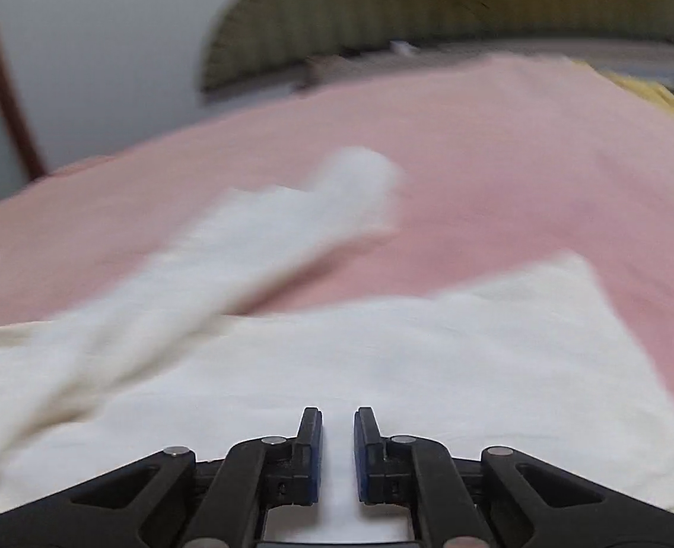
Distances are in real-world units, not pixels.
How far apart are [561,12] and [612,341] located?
58.36 inches

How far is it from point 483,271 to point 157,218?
0.278 m

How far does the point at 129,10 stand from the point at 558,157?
1494 millimetres

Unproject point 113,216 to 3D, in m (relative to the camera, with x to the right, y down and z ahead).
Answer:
(-0.223, -0.062, 0.403)

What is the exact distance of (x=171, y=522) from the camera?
0.067 m

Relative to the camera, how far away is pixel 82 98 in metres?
1.348

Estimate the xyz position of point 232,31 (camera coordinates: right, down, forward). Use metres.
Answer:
(-0.330, -0.780, 1.241)

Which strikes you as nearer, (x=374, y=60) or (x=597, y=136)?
(x=597, y=136)

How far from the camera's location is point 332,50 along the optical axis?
1.265 m

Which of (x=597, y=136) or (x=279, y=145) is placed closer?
(x=597, y=136)

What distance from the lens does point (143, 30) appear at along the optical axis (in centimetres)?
123.7

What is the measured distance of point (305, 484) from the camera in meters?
0.090

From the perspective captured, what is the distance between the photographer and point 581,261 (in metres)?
0.198

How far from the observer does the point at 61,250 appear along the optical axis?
37.1 cm

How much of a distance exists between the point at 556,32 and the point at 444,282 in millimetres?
1439

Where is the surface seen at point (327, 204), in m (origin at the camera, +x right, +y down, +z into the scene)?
(-0.007, -0.048, 0.302)

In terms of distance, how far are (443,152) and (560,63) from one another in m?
0.398

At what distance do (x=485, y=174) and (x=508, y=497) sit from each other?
0.268m

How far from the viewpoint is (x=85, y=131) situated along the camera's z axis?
1.415m

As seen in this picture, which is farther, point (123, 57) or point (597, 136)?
point (123, 57)

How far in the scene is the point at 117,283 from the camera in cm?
28.1

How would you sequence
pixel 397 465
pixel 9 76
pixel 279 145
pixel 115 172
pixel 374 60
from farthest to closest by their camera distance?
pixel 9 76
pixel 374 60
pixel 115 172
pixel 279 145
pixel 397 465

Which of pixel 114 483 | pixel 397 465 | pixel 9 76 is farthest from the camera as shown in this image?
pixel 9 76
